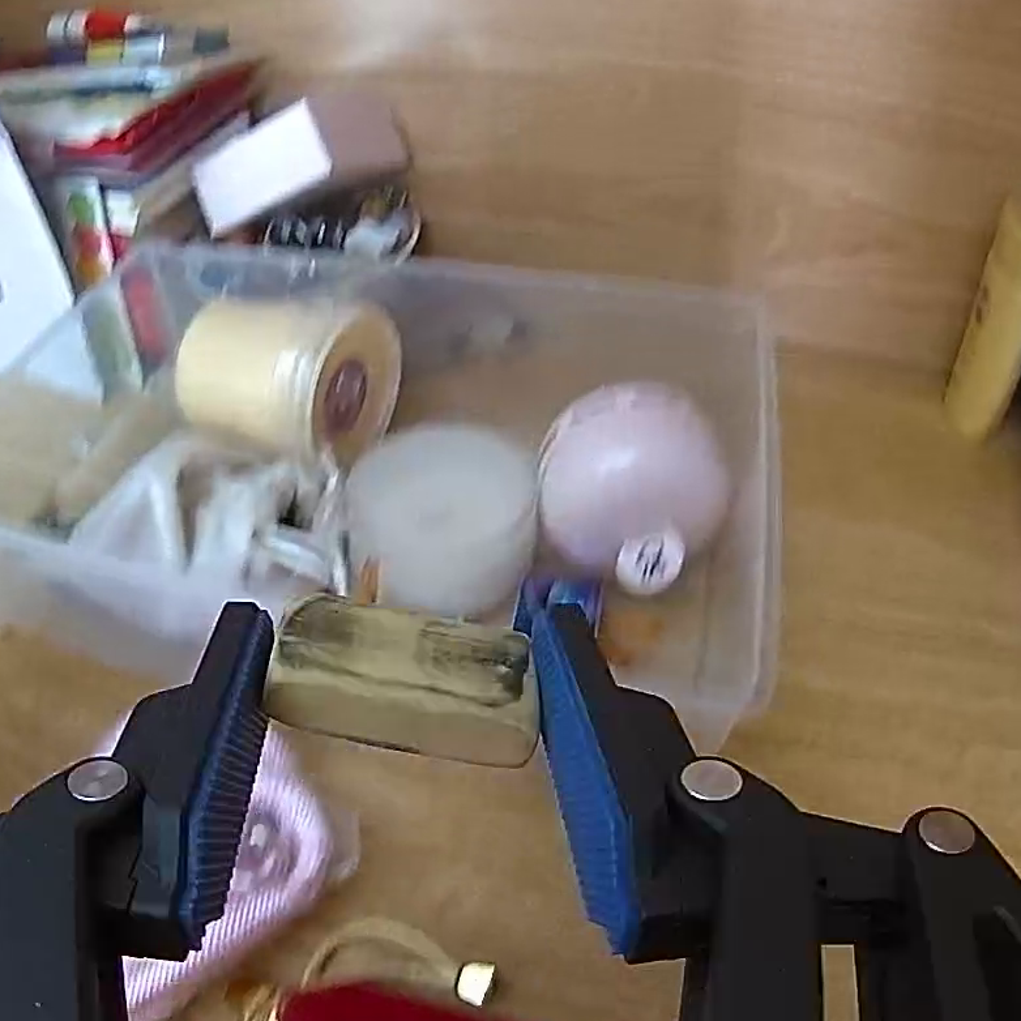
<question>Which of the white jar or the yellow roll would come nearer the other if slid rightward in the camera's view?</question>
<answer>the yellow roll</answer>
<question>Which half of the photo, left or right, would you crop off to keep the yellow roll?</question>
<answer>right</answer>
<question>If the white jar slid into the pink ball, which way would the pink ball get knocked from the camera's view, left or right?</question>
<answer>right</answer>
